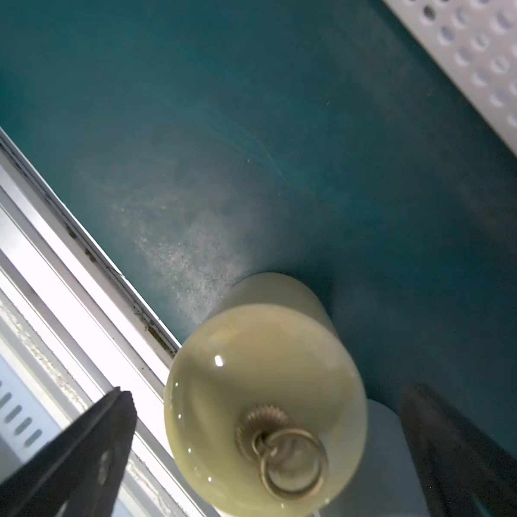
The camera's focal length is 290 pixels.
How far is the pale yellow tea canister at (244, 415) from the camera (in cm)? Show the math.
True size ≈ 7.8 cm
Edge pixels: (172, 456), (350, 356)
Apparent size = sqrt((350 - 172)^2 + (456 - 356)^2) = 204 px
Distance = focal length * true size / apparent size = 290 * 7.8 / 204 = 11.1 cm
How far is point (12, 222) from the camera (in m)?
0.203
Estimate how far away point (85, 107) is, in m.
0.199
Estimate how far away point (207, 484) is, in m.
0.110
